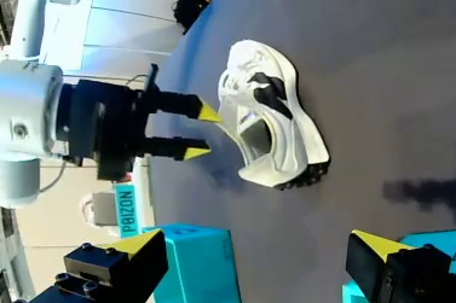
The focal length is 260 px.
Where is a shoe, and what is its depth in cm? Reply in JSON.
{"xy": [277, 138], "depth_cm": 33.2}
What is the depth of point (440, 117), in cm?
23.4
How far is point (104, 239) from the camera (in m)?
2.040
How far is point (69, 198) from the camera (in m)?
1.837
